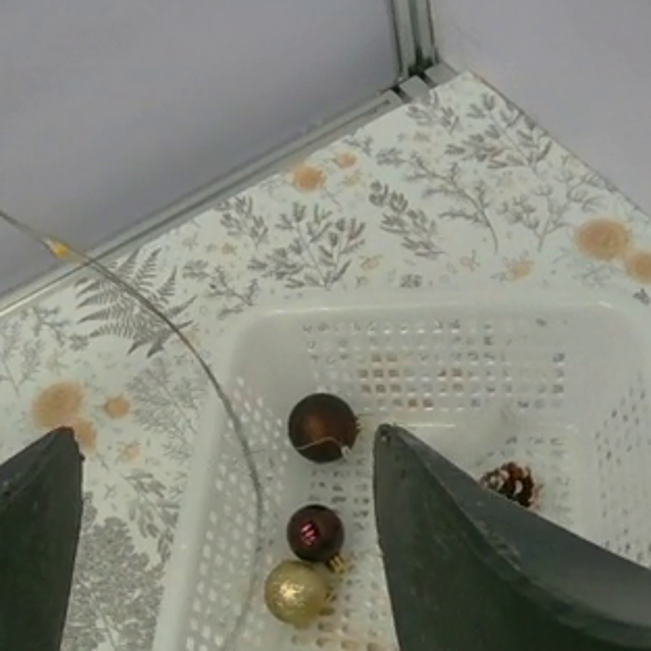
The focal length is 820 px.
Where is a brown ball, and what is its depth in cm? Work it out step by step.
Position in the image: (323, 425)
Edges: (298, 450), (346, 403)
Apparent size = sqrt((346 - 298)^2 + (450 - 403)^2) = 67 px
True size ≈ 4.5 cm
Distance from the camera = focal length * true size / apparent size = 820 * 4.5 / 67 = 55.1 cm
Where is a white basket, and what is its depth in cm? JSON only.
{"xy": [554, 383], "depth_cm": 52.6}
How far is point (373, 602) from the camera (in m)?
0.516
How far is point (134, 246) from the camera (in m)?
0.769
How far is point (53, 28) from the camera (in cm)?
66.5
